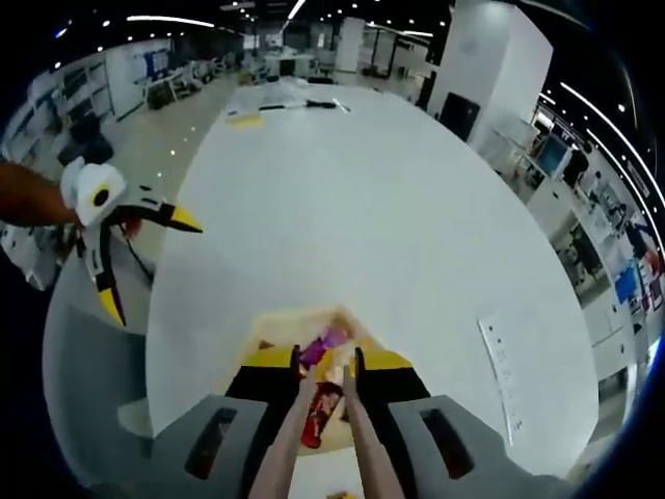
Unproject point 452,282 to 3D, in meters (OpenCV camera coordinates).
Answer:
(0.240, 0.061, 0.377)

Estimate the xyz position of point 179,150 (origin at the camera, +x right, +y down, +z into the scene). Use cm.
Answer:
(-201.1, -135.1, 222.7)

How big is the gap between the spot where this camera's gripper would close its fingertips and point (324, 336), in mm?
158

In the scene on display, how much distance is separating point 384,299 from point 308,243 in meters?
0.166

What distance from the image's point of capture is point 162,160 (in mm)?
2080

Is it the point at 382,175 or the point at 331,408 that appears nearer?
the point at 331,408

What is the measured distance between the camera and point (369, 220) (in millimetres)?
445

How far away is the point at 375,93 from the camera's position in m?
1.267

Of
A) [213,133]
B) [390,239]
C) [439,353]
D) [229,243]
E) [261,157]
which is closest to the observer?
[439,353]

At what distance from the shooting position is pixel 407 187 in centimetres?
53.8

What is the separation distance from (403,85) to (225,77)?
16.990 ft

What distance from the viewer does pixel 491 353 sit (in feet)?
0.951

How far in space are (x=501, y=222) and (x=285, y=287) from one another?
644mm

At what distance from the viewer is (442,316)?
33.3cm

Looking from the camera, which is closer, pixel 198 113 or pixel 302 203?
pixel 302 203

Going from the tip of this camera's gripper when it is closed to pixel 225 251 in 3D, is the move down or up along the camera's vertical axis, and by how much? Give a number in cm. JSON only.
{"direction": "up", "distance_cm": 5.5}

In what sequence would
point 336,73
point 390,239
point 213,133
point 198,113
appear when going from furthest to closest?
point 336,73, point 198,113, point 213,133, point 390,239

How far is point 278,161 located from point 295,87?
887mm

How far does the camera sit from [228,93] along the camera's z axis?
3691 mm

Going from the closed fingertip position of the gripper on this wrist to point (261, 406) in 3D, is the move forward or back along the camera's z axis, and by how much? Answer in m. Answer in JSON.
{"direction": "back", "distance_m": 0.072}

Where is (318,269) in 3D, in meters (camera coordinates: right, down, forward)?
(-0.018, 0.031, 0.364)

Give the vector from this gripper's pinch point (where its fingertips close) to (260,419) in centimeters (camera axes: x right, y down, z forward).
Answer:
(-3.2, -0.4, -7.8)

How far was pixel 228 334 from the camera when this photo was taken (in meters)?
0.281

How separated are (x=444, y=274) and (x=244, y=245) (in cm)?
37.9

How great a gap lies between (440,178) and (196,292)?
0.700 meters

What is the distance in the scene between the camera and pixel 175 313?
28.1cm
